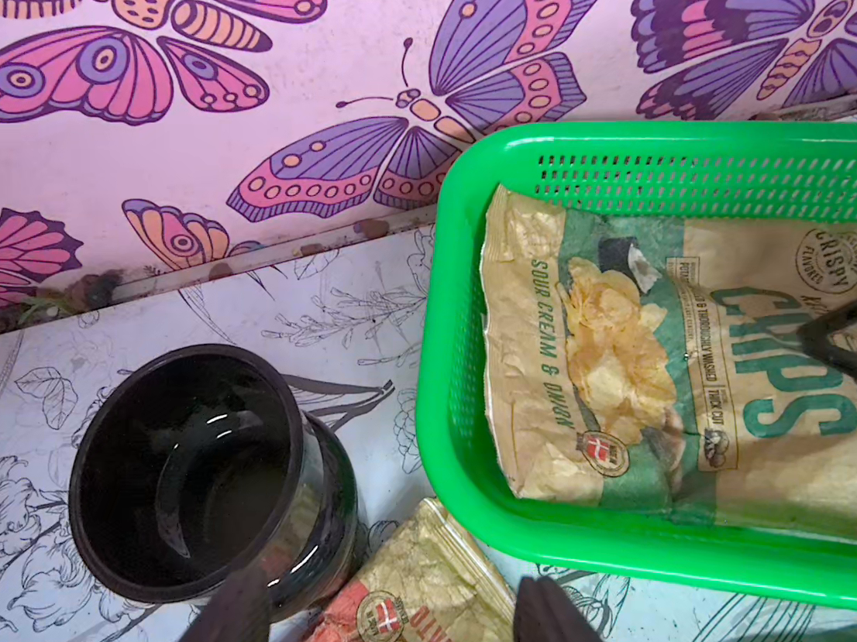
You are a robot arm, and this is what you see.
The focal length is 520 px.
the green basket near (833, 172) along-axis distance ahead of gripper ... 10.6 inches.
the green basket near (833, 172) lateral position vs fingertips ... Right: 11.0 inches.
